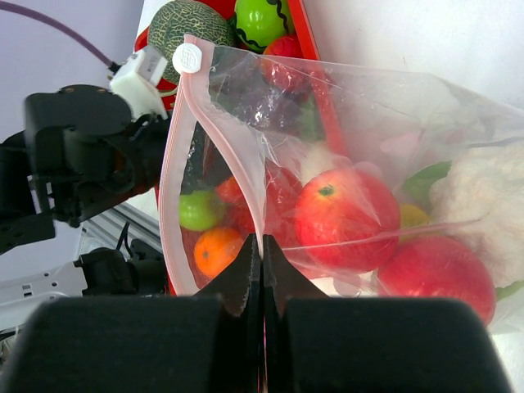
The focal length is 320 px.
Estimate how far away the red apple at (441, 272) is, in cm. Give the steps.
True size ≈ 7.8 cm
Endpoints: (391, 257), (494, 288)
Size in the image = sqrt((494 - 391)^2 + (288 - 257)^2) = 108 px
Depth = focal length * true size / size in the image = 320 * 7.8 / 108 = 23.1 cm
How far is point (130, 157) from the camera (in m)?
0.26
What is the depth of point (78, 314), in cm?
3.3
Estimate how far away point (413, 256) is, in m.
0.24
